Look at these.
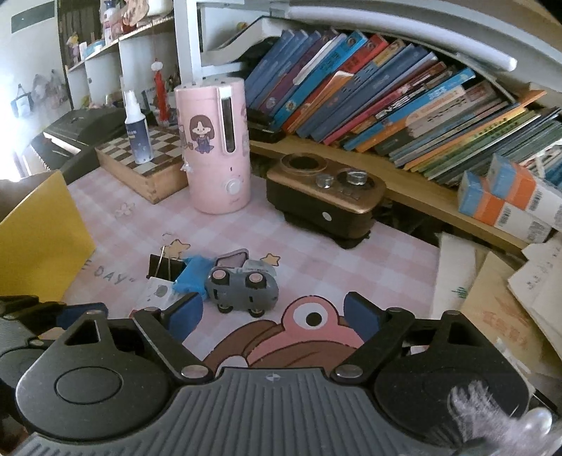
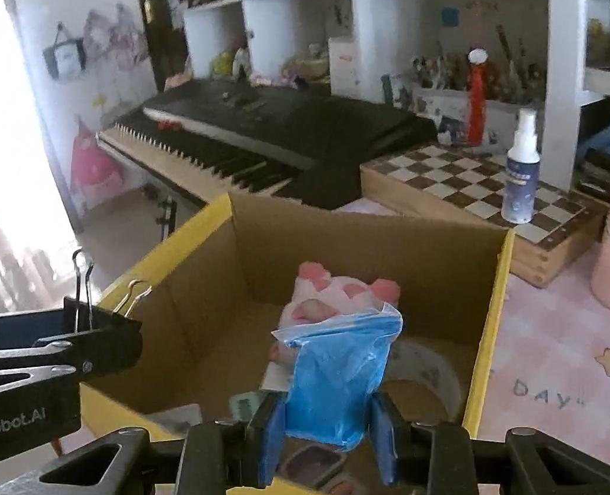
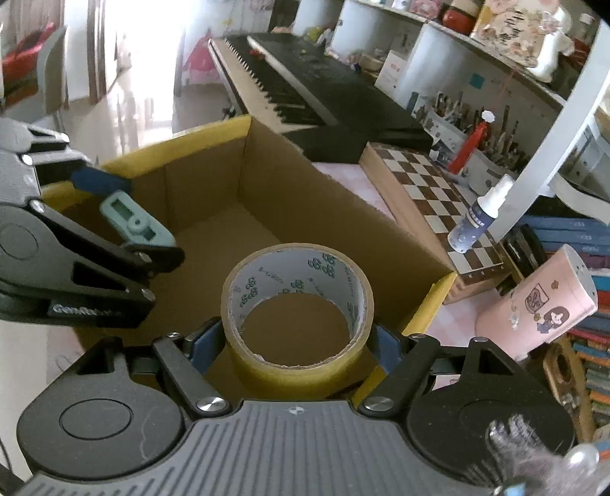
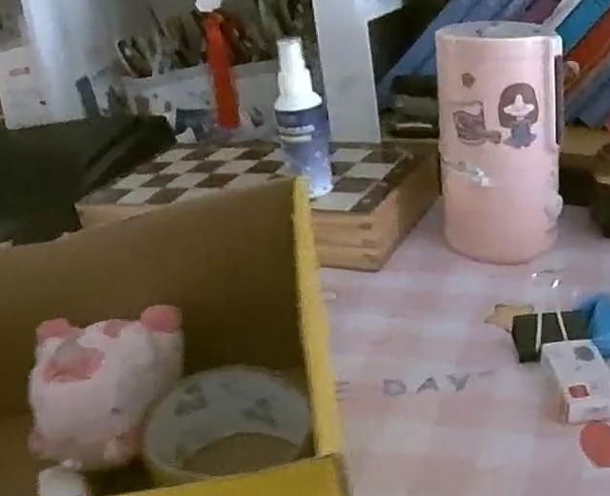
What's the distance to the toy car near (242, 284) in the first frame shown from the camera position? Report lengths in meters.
0.203m
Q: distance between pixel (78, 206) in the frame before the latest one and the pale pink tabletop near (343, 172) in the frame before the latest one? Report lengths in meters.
0.384m
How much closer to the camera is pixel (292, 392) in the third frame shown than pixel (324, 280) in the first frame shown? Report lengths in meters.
0.138m
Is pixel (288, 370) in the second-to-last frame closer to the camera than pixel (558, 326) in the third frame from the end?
Yes
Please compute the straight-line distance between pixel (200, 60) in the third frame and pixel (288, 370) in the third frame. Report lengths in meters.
2.529m
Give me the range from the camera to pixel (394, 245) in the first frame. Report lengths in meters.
0.284m
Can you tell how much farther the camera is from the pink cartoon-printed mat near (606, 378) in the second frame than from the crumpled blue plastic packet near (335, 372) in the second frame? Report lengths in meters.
0.153m
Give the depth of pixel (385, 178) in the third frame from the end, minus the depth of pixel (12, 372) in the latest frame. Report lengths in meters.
0.143m
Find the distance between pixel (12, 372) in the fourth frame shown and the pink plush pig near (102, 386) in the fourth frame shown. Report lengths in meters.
0.130m
